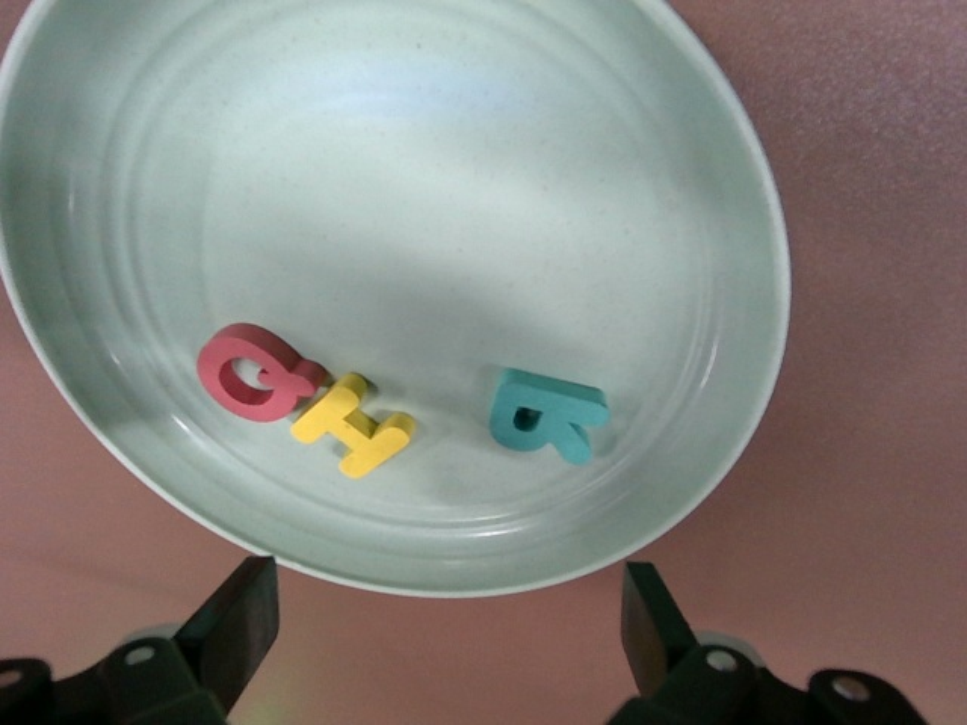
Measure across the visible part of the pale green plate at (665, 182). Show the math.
Physical size ≈ 19.4 cm
Edges: (11, 299), (789, 299)
Size in the image = 789 - 11 = 778 px
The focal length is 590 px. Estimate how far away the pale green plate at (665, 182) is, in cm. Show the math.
Distance from the camera = focal length · physical size / size in the image = 590 · 19.4 / 778 = 14.7 cm
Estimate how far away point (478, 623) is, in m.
0.263
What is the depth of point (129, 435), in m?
0.183
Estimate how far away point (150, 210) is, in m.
0.159
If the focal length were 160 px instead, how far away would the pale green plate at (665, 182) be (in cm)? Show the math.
Distance from the camera = focal length · physical size / size in the image = 160 · 19.4 / 778 = 4.0 cm
